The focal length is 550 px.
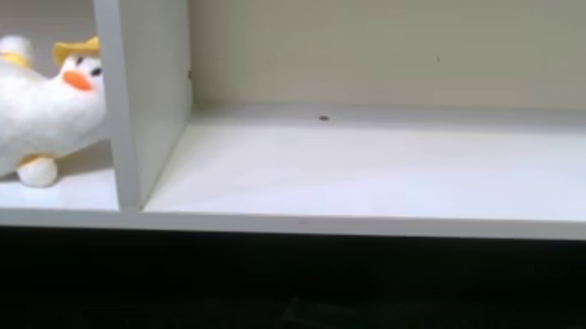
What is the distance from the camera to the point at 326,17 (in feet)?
1.511

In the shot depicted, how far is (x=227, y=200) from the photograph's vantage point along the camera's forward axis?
331 mm

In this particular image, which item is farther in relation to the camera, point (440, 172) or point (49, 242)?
point (49, 242)

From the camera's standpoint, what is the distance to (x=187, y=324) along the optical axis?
35.7 centimetres

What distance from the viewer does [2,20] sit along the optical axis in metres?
0.444

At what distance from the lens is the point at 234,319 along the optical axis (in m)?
0.362

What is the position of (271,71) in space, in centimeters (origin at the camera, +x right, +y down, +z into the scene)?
(-1.9, -8.0, 48.0)

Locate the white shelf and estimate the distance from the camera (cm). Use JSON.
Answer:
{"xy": [467, 167], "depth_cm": 38.4}

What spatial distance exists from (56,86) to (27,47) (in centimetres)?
4.8

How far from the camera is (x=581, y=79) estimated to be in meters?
0.482

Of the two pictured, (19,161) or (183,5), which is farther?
(183,5)

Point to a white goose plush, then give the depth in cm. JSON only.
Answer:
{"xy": [15, 111], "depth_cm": 32.1}

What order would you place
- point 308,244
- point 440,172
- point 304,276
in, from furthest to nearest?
1. point 308,244
2. point 304,276
3. point 440,172

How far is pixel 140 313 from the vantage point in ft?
1.204

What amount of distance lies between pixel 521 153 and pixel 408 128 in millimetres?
88

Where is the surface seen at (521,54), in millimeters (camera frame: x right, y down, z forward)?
(195, -93, 473)

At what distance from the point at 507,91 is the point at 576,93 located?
0.202ft

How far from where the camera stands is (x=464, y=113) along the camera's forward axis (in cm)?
48.3

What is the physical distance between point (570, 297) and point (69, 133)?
0.354 meters
